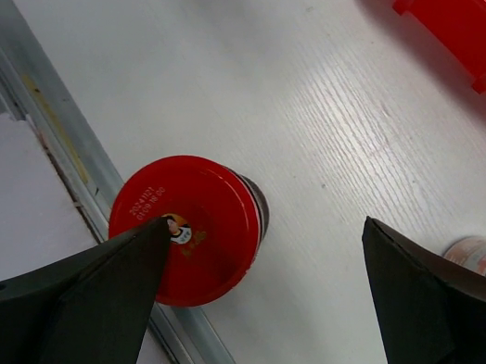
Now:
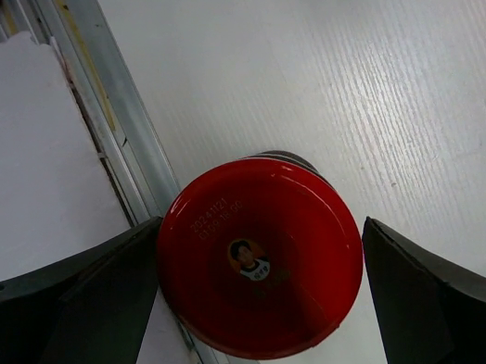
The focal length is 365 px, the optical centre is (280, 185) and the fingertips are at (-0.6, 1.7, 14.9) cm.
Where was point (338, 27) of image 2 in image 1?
[257, 71]
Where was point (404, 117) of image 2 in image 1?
[321, 129]
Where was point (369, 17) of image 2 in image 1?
[278, 59]
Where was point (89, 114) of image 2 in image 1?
[64, 172]
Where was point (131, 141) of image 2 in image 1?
[101, 189]
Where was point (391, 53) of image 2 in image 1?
[300, 82]
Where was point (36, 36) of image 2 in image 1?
[14, 115]
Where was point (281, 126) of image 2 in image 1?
[223, 154]
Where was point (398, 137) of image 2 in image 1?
[319, 146]
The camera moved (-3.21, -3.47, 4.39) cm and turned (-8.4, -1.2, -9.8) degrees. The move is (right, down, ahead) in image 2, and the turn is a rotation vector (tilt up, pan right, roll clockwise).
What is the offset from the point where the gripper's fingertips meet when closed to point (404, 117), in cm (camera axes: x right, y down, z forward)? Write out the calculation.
In image 1: (321, 129)
Lens distortion: small
Corrected for the turn = (321, 129) rotated by (8.4, 1.2, 9.8) degrees = (344, 81)
Disparity in x = 344 - 404 = -60 px
Pixels from centre = 344 - 280 = 64 px
Depth = (focal length · move right - pixels from centre · move ahead) / disparity = (365 · (-3.21) - 64 · 4.39) / (-60) = (-1171.65 - 280.96) / (-60) = -1452.61 / (-60) = 24.2 cm
Right of the camera = (x - centre x) · depth / focal length = (404 - 280) · 24.2 / 365 = 8.2 cm
Down from the camera = (y - centre y) · depth / focal length = (117 - 185) · 24.2 / 365 = -4.5 cm
From the fingertips = (right, down, depth) - fingertips = (8.2, -4.5, 24.2) - (-0.6, 1.7, 14.9) = (8.8, -6.2, 9.3) cm
Between the fingers? no
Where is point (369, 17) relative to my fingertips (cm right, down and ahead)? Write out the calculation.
In image 1: (278, 59)
Lens distortion: small
Corrected for the turn = (278, 59) rotated by (8.4, 1.2, 9.8) degrees = (313, -2)
Disparity in x = 313 - 369 = -56 px
Pixels from centre = 313 - 280 = 33 px
Depth = (focal length · move right - pixels from centre · move ahead) / disparity = (365 · (-3.21) - 33 · 4.39) / (-56) = (-1171.65 - 144.87) / (-56) = -1316.52 / (-56) = 23.5 cm
Right of the camera = (x - centre x) · depth / focal length = (369 - 280) · 23.5 / 365 = 5.7 cm
Down from the camera = (y - centre y) · depth / focal length = (17 - 185) · 23.5 / 365 = -10.8 cm
From the fingertips = (right, down, depth) - fingertips = (5.7, -10.8, 23.5) - (-0.6, 1.7, 14.9) = (6.3, -12.5, 8.6) cm
Between the fingers? no
